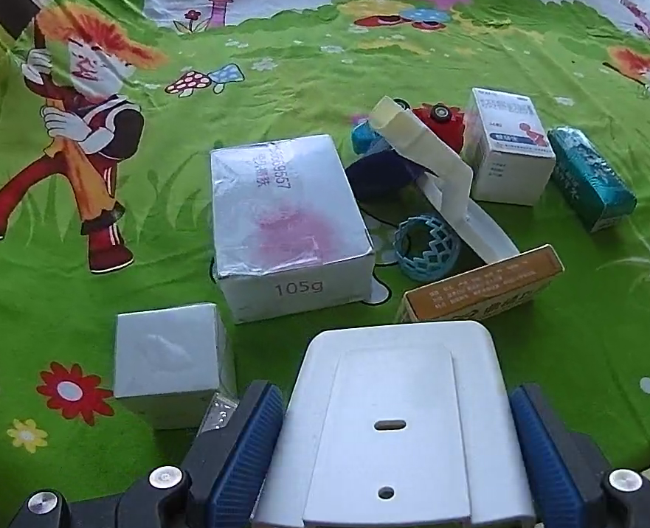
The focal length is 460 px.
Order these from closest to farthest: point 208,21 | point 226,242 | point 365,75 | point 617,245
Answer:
point 226,242, point 617,245, point 365,75, point 208,21

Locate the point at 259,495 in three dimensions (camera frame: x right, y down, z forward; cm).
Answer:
(-1.6, 5.2, 9.4)

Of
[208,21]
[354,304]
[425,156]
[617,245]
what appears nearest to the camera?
[425,156]

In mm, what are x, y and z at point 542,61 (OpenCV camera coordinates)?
(210, -205, 384)

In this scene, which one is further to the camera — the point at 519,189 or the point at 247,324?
the point at 519,189

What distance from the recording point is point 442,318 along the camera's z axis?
17.9cm

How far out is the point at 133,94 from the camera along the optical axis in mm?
322

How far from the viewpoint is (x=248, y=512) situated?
86 millimetres

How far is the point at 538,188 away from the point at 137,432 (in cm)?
24.6

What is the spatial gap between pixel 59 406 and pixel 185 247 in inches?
4.12

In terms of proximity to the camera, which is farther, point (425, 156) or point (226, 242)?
point (226, 242)

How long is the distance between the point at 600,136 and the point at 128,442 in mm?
381

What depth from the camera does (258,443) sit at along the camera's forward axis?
0.100 meters

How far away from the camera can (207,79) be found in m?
0.335

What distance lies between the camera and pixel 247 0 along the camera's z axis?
0.442m

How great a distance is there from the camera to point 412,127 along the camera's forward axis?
144 mm

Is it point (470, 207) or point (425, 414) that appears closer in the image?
point (425, 414)

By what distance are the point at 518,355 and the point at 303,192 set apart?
4.97 inches

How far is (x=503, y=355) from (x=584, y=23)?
52.6cm

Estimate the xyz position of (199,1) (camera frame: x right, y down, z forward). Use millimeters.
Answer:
(-146, -283, 424)

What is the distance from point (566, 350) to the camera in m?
0.199

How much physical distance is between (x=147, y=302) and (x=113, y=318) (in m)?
0.020

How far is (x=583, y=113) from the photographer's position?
1.073 feet
